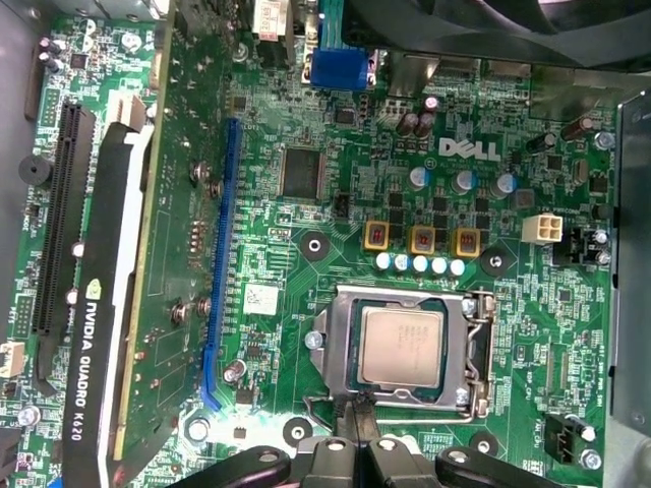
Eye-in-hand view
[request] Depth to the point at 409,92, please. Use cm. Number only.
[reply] 16.6
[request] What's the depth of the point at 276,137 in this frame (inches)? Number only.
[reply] 6.6
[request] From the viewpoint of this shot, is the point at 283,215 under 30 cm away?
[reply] Yes.
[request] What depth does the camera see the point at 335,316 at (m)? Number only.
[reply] 0.160
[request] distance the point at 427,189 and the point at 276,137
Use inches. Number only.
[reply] 2.6
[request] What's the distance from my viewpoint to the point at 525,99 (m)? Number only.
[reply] 0.172
